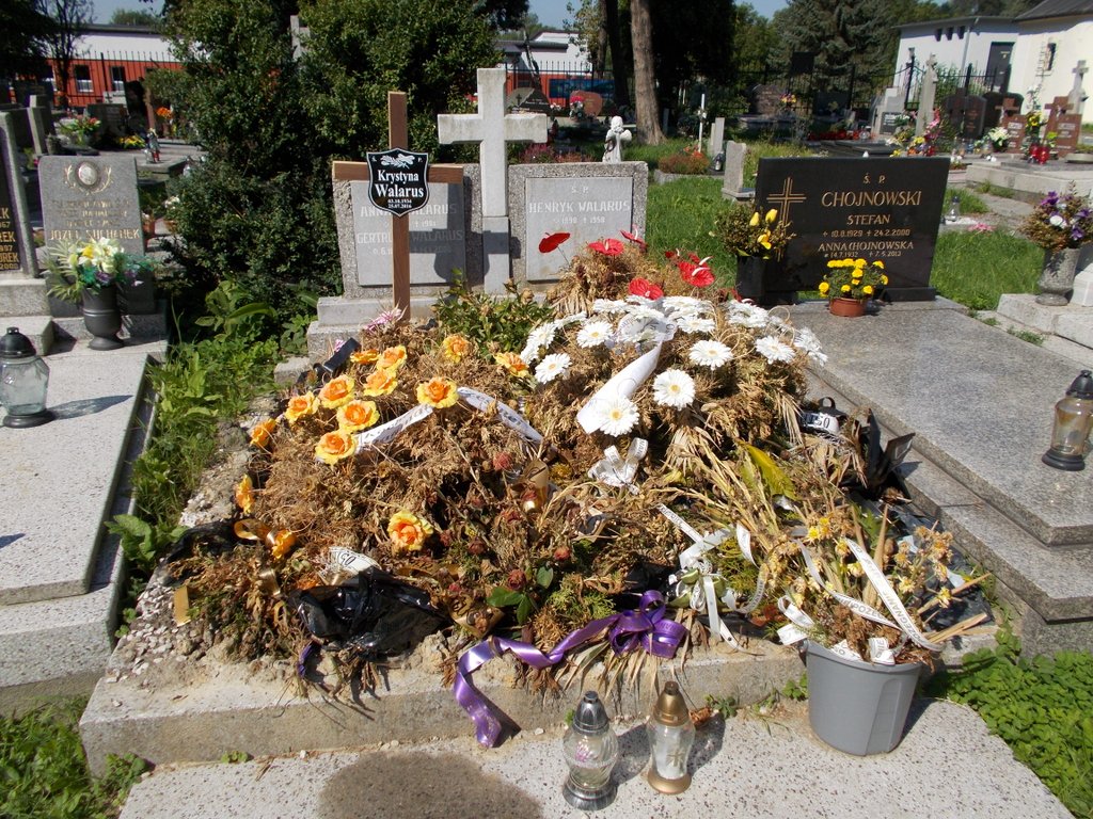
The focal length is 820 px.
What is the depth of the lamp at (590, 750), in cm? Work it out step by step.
Edges: (591, 690), (590, 811)
Actual size ≈ 25.4 cm
Apparent size = √((591 − 590)² + (811 − 690)²) = 121 px
Distance = focal length × actual size ÷ apparent size = 820 × 25.4 ÷ 121 = 172.1 cm
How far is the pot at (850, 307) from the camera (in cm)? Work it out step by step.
Edges: (828, 306), (866, 309)
Actual size ≈ 18.3 cm
Apparent size = √((866 − 828)² + (309 − 306)²) = 38 px
Distance = focal length × actual size ÷ apparent size = 820 × 18.3 ÷ 38 = 394.9 cm
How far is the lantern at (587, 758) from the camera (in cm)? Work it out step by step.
Edges: (591, 690), (589, 810)
Actual size ≈ 25.4 cm
Apparent size = √((591 − 589)² + (810 − 690)²) = 120 px
Distance = focal length × actual size ÷ apparent size = 820 × 25.4 ÷ 120 = 173.6 cm
